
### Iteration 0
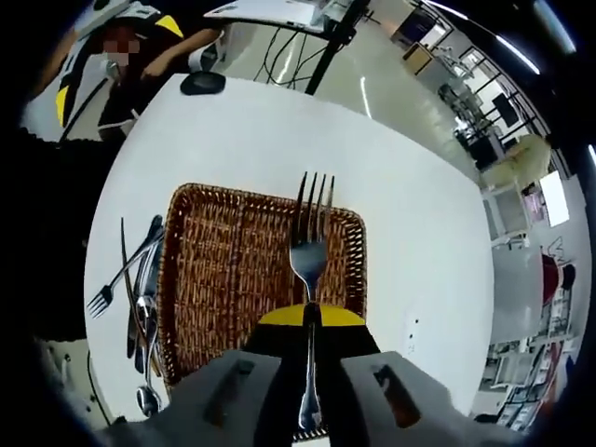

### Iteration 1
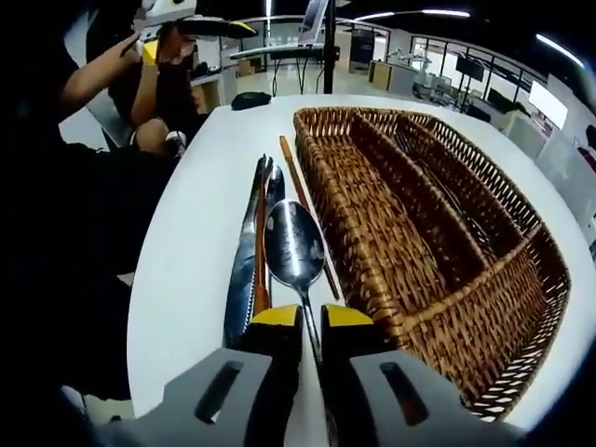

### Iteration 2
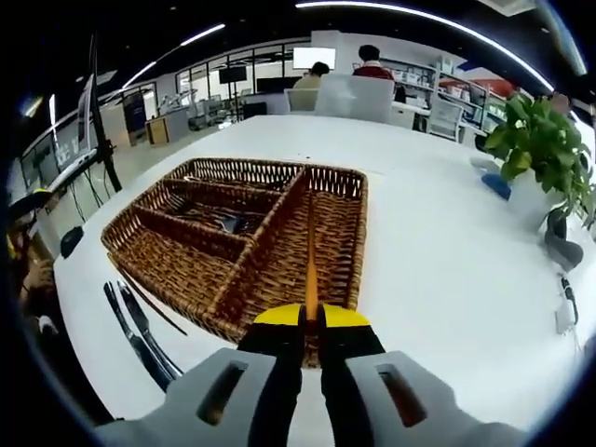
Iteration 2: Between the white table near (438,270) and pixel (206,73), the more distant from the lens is pixel (206,73).
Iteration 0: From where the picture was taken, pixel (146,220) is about twenty-one centimetres away.
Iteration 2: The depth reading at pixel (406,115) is two hundred twenty-one centimetres.
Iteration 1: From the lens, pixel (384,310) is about seven centimetres away.
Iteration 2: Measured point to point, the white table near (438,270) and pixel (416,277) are four centimetres apart.
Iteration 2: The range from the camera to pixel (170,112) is three hundred fifty-three centimetres.
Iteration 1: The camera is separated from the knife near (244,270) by fourteen centimetres.
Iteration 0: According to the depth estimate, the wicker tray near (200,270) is twenty-two centimetres from the camera.
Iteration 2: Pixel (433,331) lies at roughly fourteen centimetres from the camera.
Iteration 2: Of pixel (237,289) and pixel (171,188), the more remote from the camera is pixel (171,188).
